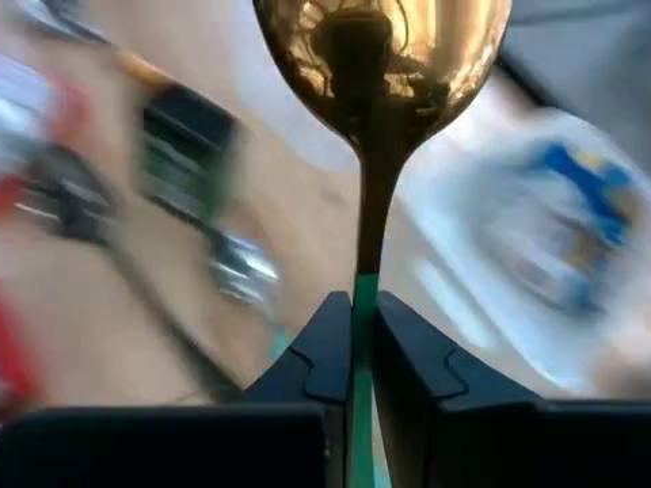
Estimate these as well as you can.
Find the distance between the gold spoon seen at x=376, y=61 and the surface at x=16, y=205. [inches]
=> 10.9 inches.
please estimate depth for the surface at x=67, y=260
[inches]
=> 10.3 inches.
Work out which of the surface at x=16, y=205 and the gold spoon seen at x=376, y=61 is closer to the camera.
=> The gold spoon seen at x=376, y=61.
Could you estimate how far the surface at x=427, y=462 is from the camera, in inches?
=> 2.4 inches.
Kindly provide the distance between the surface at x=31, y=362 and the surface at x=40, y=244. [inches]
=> 2.8 inches.
